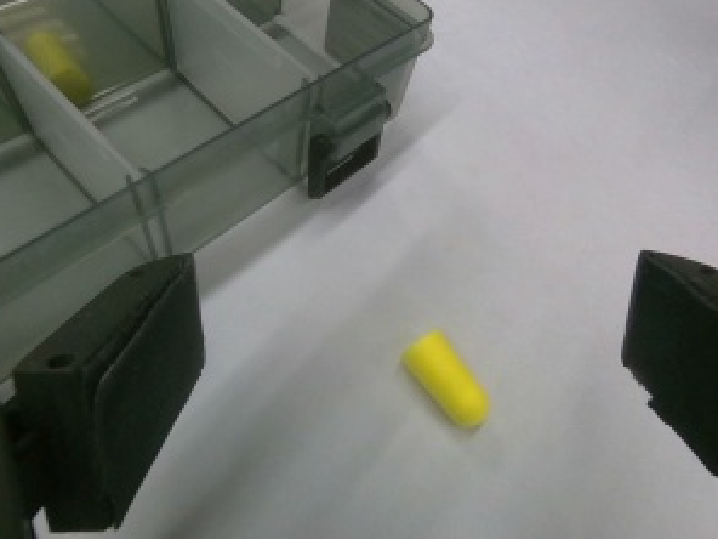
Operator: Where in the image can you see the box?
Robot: <30, 163>
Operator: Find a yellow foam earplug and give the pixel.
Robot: <445, 379>
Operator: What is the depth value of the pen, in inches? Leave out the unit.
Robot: Not in the image.
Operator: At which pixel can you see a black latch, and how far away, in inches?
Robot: <345, 159>, 6.0 inches
